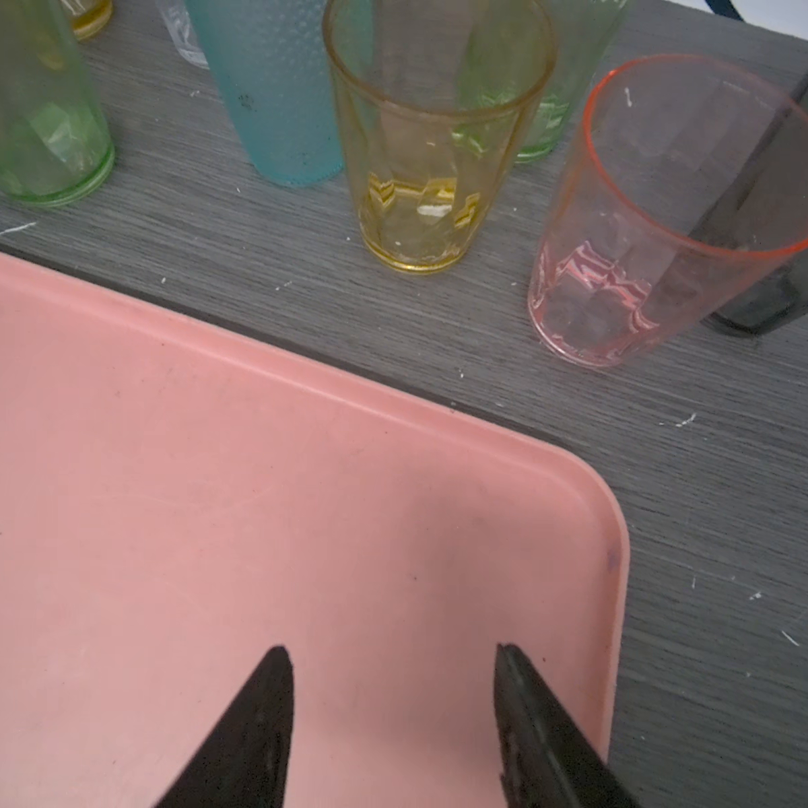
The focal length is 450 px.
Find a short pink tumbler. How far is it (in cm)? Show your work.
Location: (664, 262)
Opposite edges: (590, 96), (725, 301)
Size in pixels = sqrt((725 - 590)^2 + (301 - 96)^2) = 245 px
Real size: about 7.9 cm
Depth = focal length * real size / size in pixels = 450 * 7.9 / 245 = 14.5 cm
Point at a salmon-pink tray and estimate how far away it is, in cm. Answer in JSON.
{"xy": [94, 497], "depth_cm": 18.2}
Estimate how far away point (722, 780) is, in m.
0.160
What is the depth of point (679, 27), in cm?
32.2
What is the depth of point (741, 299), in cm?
20.9
